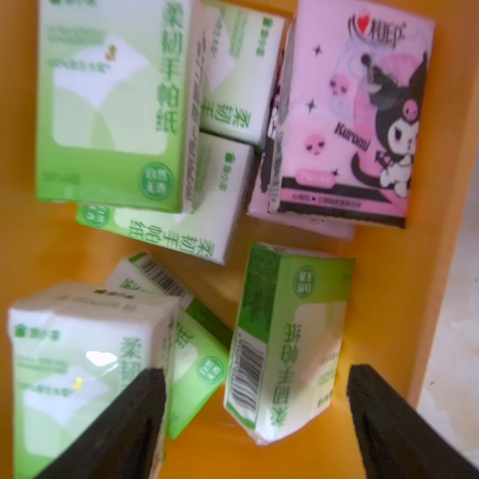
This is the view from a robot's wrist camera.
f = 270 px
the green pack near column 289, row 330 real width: 53 millimetres
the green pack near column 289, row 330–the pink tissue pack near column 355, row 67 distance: 98 millimetres
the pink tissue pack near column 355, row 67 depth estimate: 97 millimetres
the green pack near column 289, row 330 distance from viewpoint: 113 millimetres
